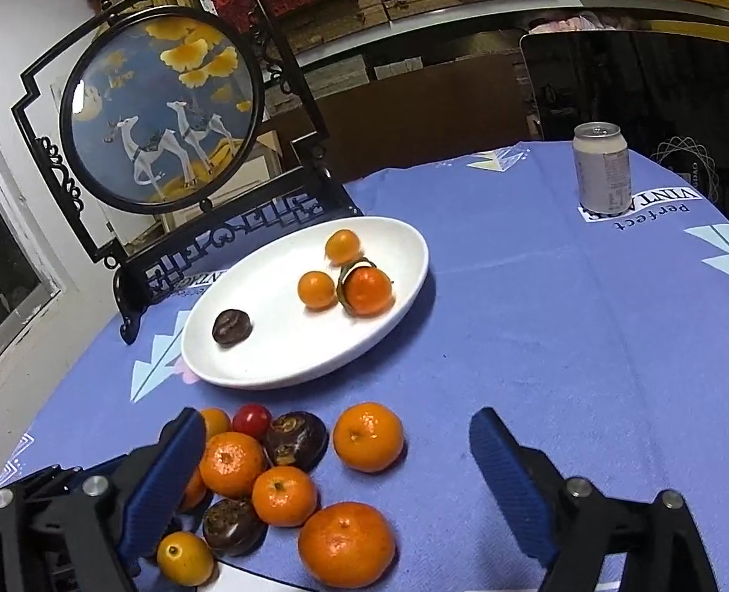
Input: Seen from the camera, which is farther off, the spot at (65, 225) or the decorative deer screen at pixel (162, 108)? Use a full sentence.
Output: Ranking the spot at (65, 225) and the decorative deer screen at pixel (162, 108) by depth, the farther comes out as the spot at (65, 225).
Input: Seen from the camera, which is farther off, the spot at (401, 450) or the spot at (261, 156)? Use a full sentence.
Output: Ranking the spot at (401, 450) and the spot at (261, 156) by depth, the farther comes out as the spot at (261, 156).
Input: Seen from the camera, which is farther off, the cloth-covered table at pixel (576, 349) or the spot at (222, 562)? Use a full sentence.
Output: Ranking the cloth-covered table at pixel (576, 349) and the spot at (222, 562) by depth, the farther comes out as the cloth-covered table at pixel (576, 349).
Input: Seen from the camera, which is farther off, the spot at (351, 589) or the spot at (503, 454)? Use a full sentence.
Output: Ranking the spot at (351, 589) and the spot at (503, 454) by depth, the farther comes out as the spot at (351, 589).
